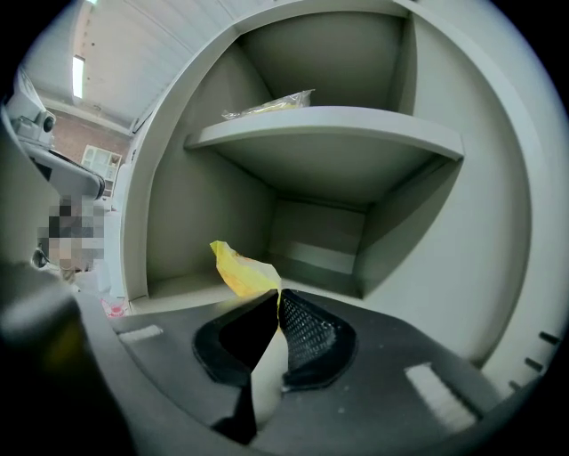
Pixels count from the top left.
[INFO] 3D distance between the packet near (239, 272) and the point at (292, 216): 33.6 cm
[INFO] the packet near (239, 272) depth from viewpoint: 12.7 cm
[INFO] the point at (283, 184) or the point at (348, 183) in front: the point at (348, 183)
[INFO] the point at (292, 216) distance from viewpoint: 44.5 cm
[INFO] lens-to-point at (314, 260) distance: 41.5 cm
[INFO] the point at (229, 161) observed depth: 22.7 cm
